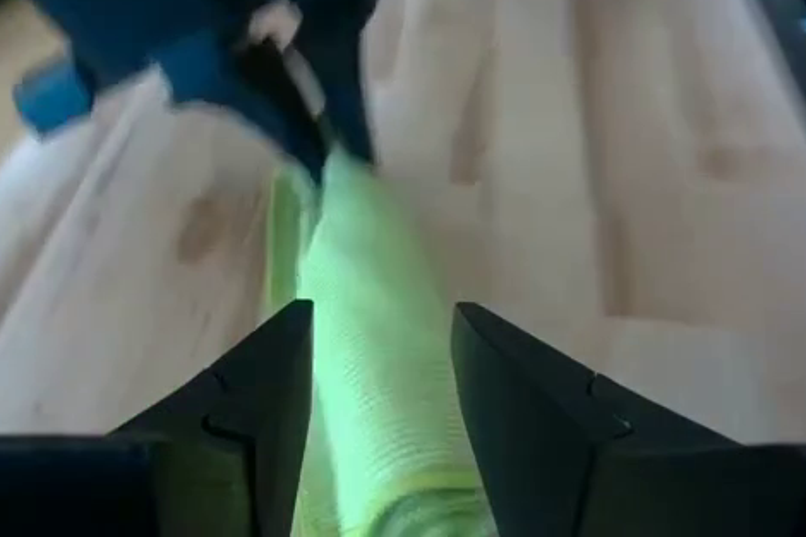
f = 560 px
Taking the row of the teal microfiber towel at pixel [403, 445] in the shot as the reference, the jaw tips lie above it.
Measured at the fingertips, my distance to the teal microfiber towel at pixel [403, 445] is 2.0 inches.
